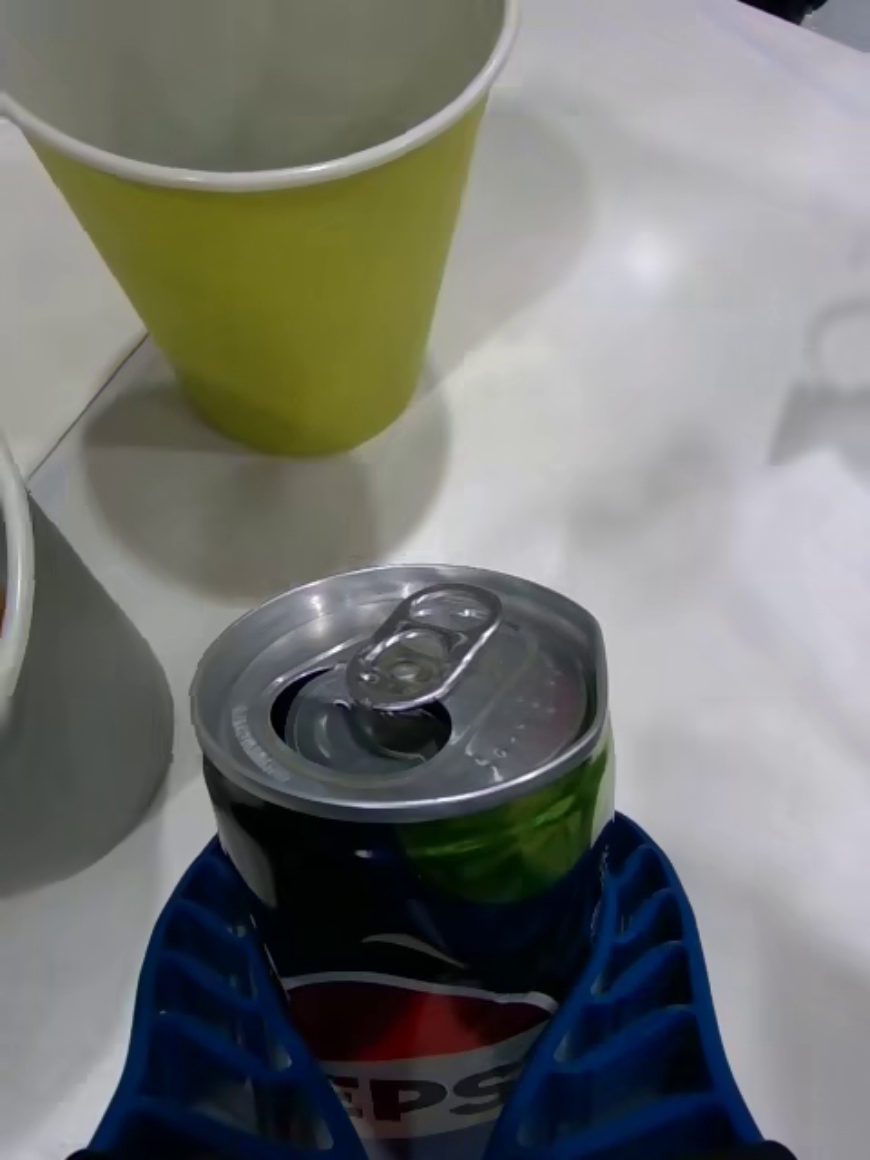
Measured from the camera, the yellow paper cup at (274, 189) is 9.0in away.
